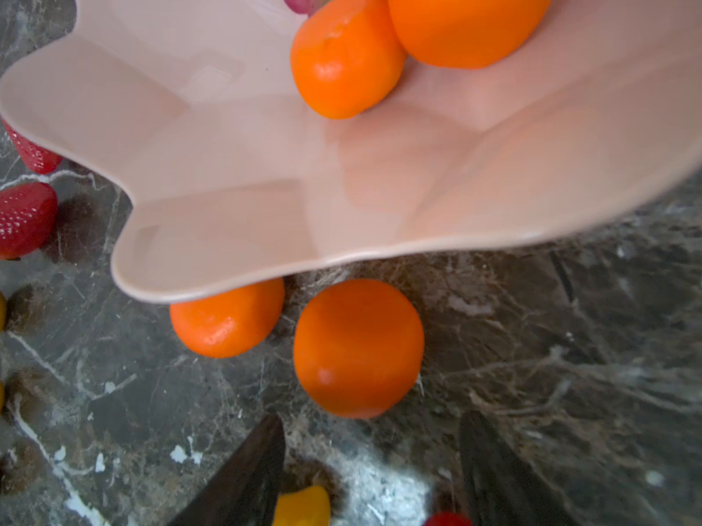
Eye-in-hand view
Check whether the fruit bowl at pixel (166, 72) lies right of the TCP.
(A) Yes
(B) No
B
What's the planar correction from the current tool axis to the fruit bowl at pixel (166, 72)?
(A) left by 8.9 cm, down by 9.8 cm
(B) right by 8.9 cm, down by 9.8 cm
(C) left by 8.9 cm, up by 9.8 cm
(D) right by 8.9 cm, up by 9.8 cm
C
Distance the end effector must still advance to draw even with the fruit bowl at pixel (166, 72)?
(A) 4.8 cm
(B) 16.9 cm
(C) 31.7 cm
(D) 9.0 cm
D
